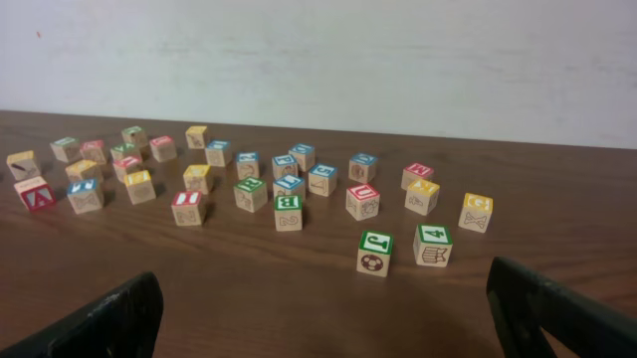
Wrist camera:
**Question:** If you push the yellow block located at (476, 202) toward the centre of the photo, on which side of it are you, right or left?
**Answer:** right

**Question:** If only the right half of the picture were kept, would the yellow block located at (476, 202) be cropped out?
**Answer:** no

